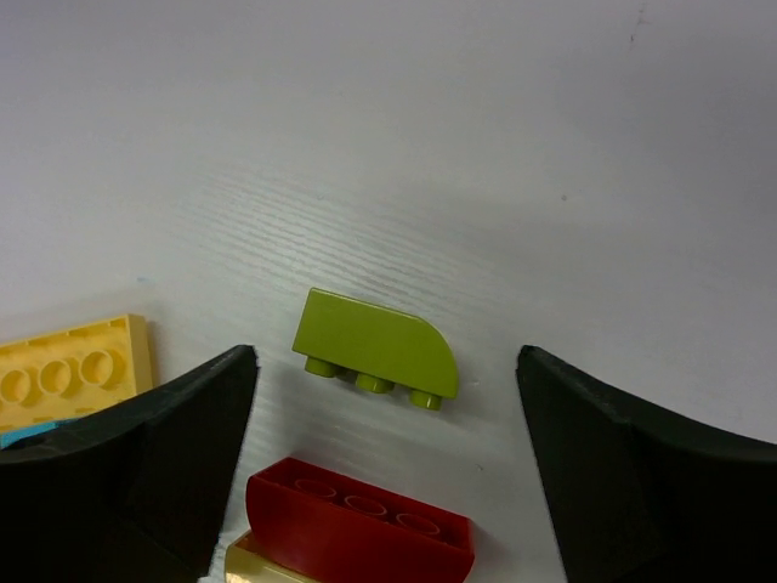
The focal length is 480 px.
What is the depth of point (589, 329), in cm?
15.3
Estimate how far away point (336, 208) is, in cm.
17.2
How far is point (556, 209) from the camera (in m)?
0.16
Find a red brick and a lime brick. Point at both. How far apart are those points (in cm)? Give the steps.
Red brick: at (358, 522), depth: about 12.5 cm
Lime brick: at (376, 350), depth: about 13.0 cm
Difference across the image: about 4.5 cm
Depth difference = 13.0 - 12.5 = 0.5 cm
Straight-line distance = sqrt(difference across the image^2 + depth difference^2) = sqrt(4.5^2 + 0.5^2) = 4.5 cm
